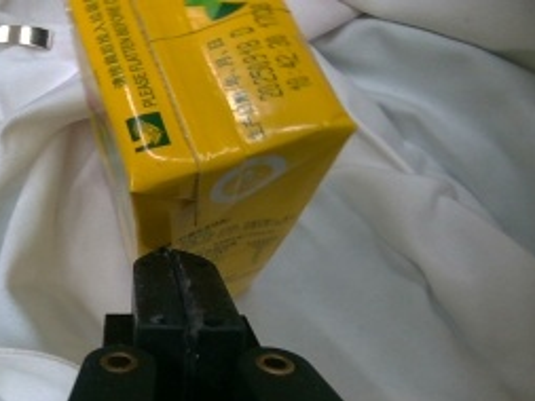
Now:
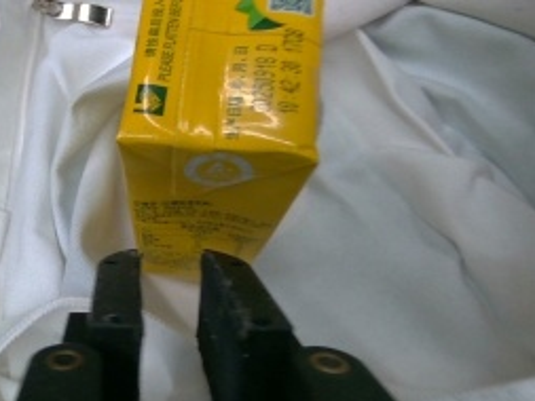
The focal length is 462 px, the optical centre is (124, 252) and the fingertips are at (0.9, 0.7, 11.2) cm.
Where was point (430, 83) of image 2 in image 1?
[386, 98]
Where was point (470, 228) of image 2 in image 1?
[435, 251]
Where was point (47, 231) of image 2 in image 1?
out of view
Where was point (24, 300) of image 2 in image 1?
out of view
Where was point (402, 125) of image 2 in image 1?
[360, 143]
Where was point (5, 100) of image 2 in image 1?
out of view
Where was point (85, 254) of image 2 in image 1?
[12, 295]
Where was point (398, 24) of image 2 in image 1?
[348, 38]
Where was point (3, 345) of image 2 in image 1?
out of view
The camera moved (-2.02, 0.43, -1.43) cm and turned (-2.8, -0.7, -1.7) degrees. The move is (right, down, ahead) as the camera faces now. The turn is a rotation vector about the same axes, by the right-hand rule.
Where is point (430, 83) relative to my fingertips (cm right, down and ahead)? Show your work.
Same point in image 1: (386, 98)
Lens distortion: small
Corrected for the turn = (386, 98) rotated by (2.8, 0.7, 1.7) degrees = (403, 79)
Shift in x = 403 - 430 = -27 px
Pixels from centre = 403 - 124 = 279 px
Depth = (focal length · move right - pixels from centre · move ahead) / shift = (462 · (-2.02) - 279 · (-1.43)) / (-27) = (-933.24 - (-398.97)) / (-27) = -534.27 / (-27) = 19.8 cm
Right of the camera ≈ 13.3 cm
Down from the camera ≈ -7.4 cm
Offset = (right, down, depth) - fingertips = (13.3, -7.4, 19.8) - (0.9, 0.7, 11.2) = (12.4, -8.1, 8.6) cm
Between the fingers? no
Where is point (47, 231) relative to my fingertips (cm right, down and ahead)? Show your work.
Same point in image 1: out of view, so can't triangulate
Estimated depth ≈ 17.2 cm
Right of the camera = (x - centre x) · depth / focal length = (47 - 124) · 17.2 / 462 = -2.9 cm
Down from the camera = (y - centre y) · depth / focal length = (231 - 252) · 17.2 / 462 = -0.8 cm
Offset = (right, down, depth) - fingertips = (-2.9, -0.8, 17.2) - (0.9, 0.7, 11.2) = (-3.8, -1.5, 6.0) cm
Between the fingers? no
